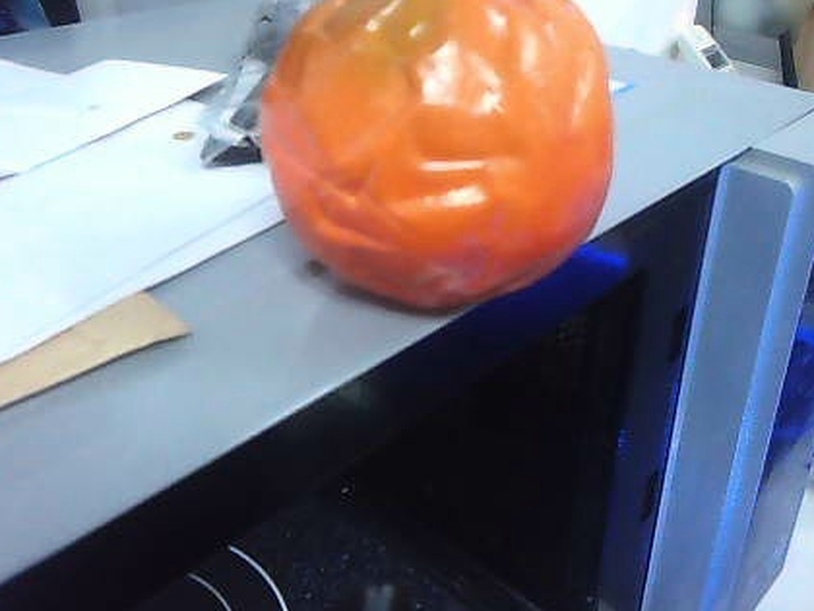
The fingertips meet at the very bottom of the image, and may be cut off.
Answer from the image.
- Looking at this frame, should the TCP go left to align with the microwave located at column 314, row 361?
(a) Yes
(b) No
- a
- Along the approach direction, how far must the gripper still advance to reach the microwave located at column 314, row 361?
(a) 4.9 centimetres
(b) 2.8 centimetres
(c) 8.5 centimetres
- c
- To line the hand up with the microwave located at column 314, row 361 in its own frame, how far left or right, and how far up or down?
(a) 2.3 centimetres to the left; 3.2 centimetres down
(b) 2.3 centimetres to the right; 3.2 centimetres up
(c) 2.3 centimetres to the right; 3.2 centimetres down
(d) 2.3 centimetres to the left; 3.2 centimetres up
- a
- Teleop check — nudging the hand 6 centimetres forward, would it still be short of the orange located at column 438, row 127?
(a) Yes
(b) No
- a
